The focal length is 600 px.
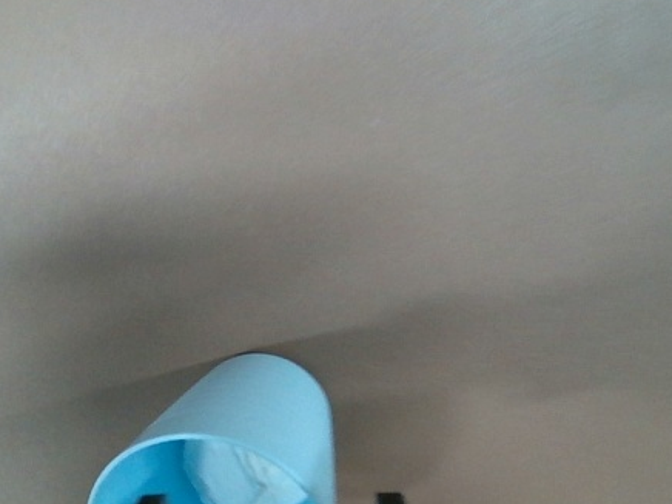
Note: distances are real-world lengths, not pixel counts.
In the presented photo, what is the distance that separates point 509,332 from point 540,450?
0.052 meters

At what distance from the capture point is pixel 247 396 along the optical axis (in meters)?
0.173

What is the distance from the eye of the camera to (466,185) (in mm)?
211

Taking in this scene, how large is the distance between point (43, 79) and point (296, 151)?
3.63 inches

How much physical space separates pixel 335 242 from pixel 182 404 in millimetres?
78

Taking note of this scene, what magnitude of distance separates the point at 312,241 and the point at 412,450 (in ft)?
0.312

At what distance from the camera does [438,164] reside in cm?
21.0

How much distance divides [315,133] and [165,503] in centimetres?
12.5

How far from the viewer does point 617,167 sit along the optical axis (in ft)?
0.672

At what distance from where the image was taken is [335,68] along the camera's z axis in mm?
201

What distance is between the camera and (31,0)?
0.203 m

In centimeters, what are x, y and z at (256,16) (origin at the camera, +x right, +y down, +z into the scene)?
(-2.6, -7.6, 19.9)

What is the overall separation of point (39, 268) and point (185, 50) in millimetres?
100

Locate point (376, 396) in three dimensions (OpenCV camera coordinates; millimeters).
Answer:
(16, 56, 229)

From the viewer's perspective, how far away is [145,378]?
231 mm

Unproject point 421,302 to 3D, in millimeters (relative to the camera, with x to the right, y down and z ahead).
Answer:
(31, 19, 222)

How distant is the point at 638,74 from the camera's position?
19.8cm

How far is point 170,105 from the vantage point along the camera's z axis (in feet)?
0.679

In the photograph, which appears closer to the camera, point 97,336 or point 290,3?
point 290,3

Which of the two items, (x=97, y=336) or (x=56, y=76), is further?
(x=97, y=336)

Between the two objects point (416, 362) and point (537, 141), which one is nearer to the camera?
point (537, 141)
